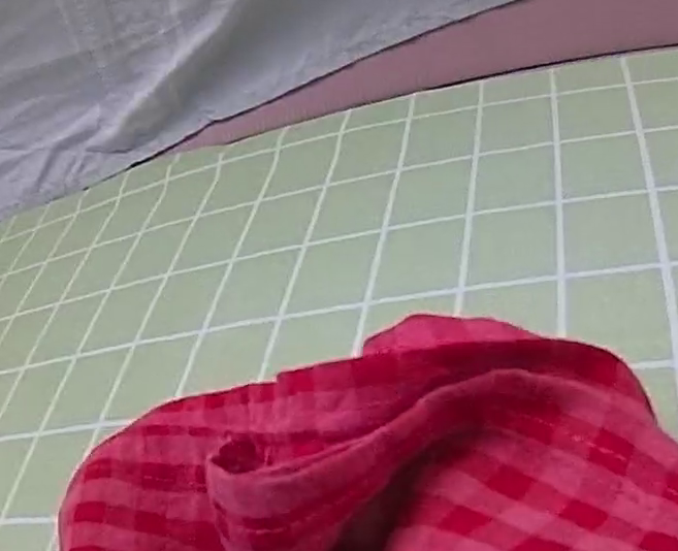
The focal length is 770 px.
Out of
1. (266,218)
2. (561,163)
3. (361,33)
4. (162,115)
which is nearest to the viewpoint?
(561,163)

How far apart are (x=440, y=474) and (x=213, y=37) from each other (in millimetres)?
370

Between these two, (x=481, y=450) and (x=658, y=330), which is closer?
(x=481, y=450)

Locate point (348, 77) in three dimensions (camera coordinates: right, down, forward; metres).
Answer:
(0.004, -0.113, 0.428)

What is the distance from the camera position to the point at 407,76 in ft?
1.373

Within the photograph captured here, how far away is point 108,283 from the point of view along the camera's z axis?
391 millimetres

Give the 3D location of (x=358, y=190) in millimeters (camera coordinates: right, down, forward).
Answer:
(9, -40, 360)

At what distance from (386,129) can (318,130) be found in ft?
0.145

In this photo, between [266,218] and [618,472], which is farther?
[266,218]

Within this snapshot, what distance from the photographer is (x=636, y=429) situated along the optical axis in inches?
4.23

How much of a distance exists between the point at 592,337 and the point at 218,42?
0.946 ft

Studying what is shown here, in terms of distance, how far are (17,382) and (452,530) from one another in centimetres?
31.3

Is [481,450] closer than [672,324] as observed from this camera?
Yes

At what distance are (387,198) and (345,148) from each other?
0.209ft

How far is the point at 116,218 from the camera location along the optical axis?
0.447 meters

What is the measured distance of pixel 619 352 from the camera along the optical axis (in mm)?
231

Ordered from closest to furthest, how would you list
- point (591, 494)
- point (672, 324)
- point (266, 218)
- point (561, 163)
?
point (591, 494), point (672, 324), point (561, 163), point (266, 218)

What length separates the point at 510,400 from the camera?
112 millimetres

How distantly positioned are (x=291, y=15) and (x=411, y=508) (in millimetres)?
361

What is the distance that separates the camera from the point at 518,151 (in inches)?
13.29

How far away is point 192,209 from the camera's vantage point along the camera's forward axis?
0.412 metres

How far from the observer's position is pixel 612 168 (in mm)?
304

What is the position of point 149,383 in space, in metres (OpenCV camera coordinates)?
(-0.079, 0.043, 0.312)
